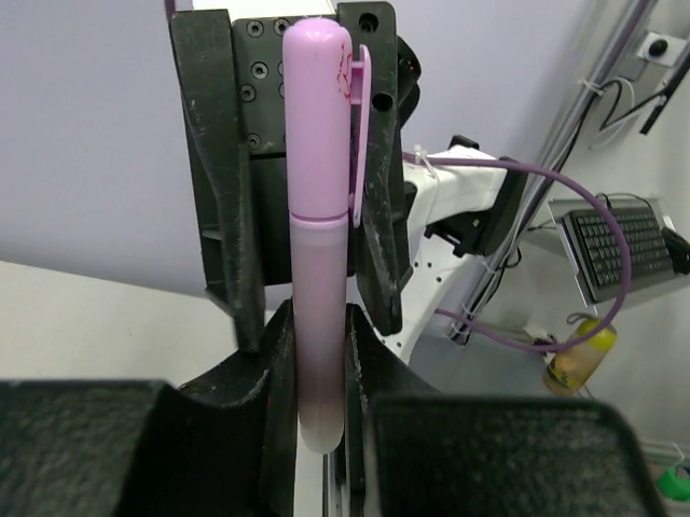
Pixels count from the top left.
What's the distance from my viewpoint to pixel (292, 241)? Roughly 10.1 cm.
Tell me which of pixel (661, 144) and pixel (452, 19) is more distant from the lens. Pixel (661, 144) is farther.
Estimate how far pixel (292, 241) lies from pixel (560, 166) in the physical scene. About 74.7 cm, straight-line.
Need depth of pixel (687, 224) from the camera. Somewhere near 93.6 cm.
How far does pixel (560, 166) lie from the point of view of this shot? It's about 72.1 cm away.
Give the depth of pixel (87, 109) relative to the camera. 67.0 cm from the camera.
depth from camera for pixel (571, 245) Close to 63.3 cm.
